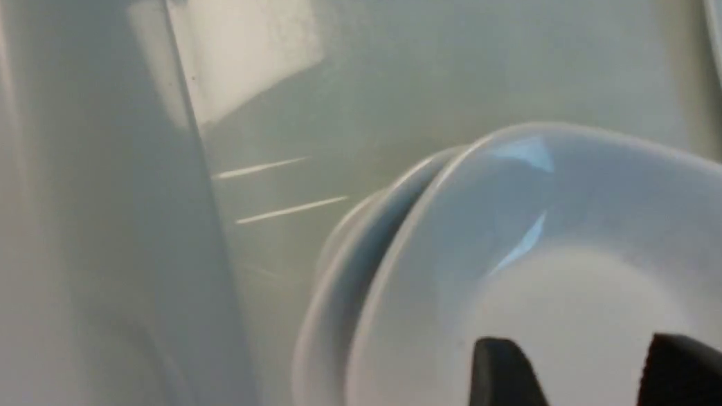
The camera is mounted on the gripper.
Question: How far back from the lens is the point at column 244, row 326 (inches)? Digits only.
Answer: 8.7

Question: Compared with the point at column 271, row 75, is the point at column 26, row 377 closer to the camera?
Answer: Yes.

Question: Distance of the point at column 132, row 89 from the lens (inches)? Digits only.
Answer: 9.5

Question: If I'm looking through this camera, how far away is the point at column 142, row 140 (inches)? Digits only.
Answer: 9.3

Question: For this image, determine the depth of the point at column 707, row 63. Give it in inches. Digits only.
Answer: 10.5

Question: I need the actual distance from the point at column 26, row 377 to the point at column 271, row 75, not the on-screen one. Give it in inches. Digits only.
Answer: 5.5

Question: the depth at the point at column 565, row 335 (inches)? Digits only.
Answer: 8.7

